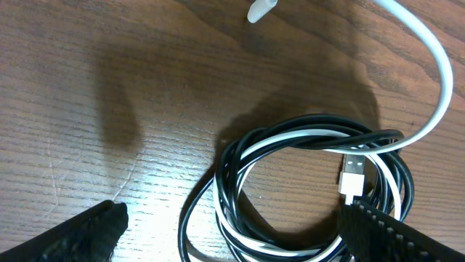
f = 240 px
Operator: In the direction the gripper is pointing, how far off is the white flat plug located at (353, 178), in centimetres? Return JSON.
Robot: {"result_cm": 4.8}
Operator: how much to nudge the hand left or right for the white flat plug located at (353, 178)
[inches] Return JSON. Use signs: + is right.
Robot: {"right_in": 2.9}
